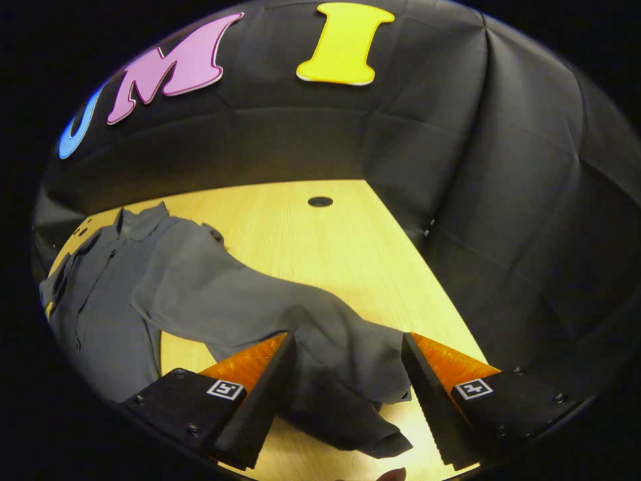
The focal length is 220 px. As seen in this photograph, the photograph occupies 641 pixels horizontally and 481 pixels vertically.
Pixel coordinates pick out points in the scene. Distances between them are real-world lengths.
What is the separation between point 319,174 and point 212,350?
50.4cm

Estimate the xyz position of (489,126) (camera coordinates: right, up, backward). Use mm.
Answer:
(373, 307, -306)

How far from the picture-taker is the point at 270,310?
208mm

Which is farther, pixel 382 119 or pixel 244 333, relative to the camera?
pixel 382 119

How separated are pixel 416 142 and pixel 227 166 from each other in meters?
0.483

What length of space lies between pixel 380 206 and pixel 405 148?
0.203 m

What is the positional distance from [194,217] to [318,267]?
322 mm

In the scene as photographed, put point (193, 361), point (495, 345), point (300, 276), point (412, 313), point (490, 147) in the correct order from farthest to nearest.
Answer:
1. point (495, 345)
2. point (490, 147)
3. point (300, 276)
4. point (412, 313)
5. point (193, 361)

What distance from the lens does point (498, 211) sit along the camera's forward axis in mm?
349

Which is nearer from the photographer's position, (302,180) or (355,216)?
(355,216)

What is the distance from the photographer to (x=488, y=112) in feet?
0.962

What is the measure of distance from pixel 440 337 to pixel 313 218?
0.998ft

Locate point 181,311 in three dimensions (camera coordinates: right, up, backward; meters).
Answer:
(-0.167, -0.092, -0.202)

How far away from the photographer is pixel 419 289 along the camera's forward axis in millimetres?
248

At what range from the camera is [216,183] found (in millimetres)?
519

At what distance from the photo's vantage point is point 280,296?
0.221m

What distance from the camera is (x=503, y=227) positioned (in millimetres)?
345

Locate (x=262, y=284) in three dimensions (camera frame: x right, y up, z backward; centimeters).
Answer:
(-6.9, -5.7, -23.7)

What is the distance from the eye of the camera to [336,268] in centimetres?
28.6

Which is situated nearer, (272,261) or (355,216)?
(272,261)

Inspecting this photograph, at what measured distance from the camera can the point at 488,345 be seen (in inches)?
15.16

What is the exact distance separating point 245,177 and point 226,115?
19.9 cm

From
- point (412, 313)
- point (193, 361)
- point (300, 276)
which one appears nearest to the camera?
point (193, 361)
